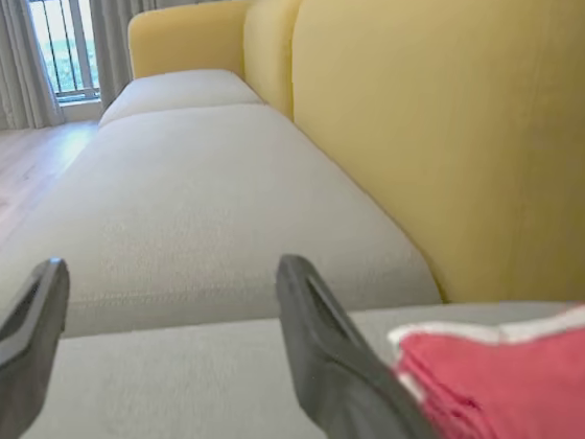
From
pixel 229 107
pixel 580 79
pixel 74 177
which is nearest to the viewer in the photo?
pixel 580 79

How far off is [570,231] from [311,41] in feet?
2.895

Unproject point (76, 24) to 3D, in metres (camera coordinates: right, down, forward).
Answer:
(-1.488, -1.379, 3.400)

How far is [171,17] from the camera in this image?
257.6 centimetres

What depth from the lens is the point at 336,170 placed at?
35.03 inches

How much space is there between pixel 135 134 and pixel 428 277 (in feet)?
2.654

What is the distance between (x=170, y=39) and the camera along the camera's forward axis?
2.585m

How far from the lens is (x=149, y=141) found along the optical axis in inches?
42.17

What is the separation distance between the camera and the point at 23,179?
2168 millimetres

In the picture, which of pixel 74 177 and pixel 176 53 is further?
pixel 176 53

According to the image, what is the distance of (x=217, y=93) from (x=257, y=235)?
122.1cm

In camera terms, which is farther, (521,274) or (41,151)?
(41,151)

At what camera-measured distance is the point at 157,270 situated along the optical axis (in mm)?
568

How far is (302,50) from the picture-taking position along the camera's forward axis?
139.7 centimetres

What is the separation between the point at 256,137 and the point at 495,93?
1.942 ft

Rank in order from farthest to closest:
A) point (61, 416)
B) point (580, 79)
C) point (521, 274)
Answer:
point (521, 274), point (580, 79), point (61, 416)

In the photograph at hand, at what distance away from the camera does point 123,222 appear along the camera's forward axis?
0.659m

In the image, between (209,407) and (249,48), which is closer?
(209,407)

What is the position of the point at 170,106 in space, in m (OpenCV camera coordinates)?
(-0.379, -0.360, 1.594)

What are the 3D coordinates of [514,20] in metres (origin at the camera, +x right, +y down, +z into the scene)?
(0.196, -0.180, 0.526)

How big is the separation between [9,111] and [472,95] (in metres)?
3.542

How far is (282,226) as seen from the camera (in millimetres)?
652

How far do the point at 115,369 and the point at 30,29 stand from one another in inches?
138.80
